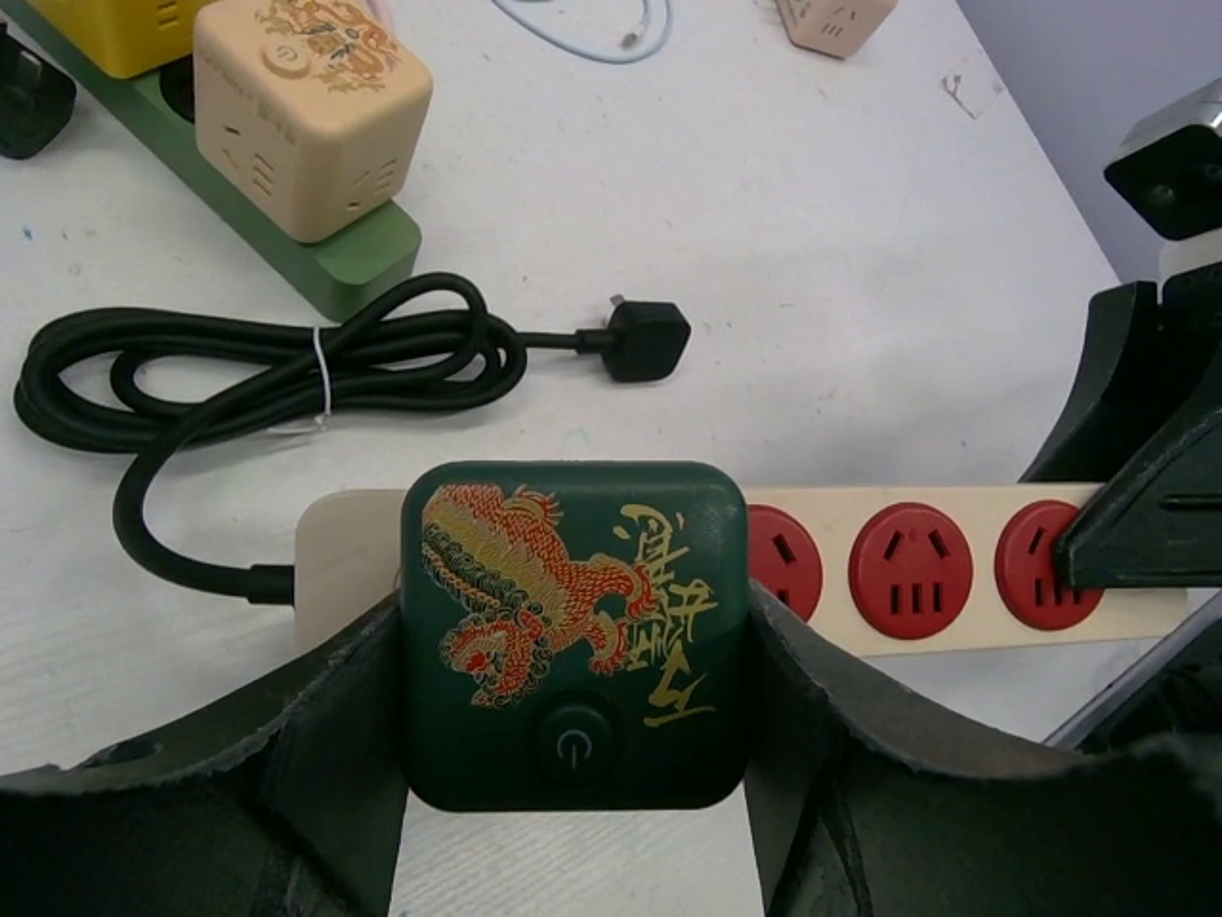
If this photo were turned upside down, would the green cube socket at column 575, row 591 show up to the left or right of the beige cube plug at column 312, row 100?
Answer:
left
One person says the green cube socket is left of the beige cube plug in the camera view; another says right. Which word did the mistaken person use: right or left?
Answer:
left
If the beige cube plug were perfectly sharp in this shot, would any blur on the green cube socket come from it being behind the focus or in front of the focus?
Answer:
in front of the focus
Sweeping a ruler's edge top-to-bottom across the picture, which object does it meet first, the beige cube plug or the green cube socket?
Answer:
the beige cube plug
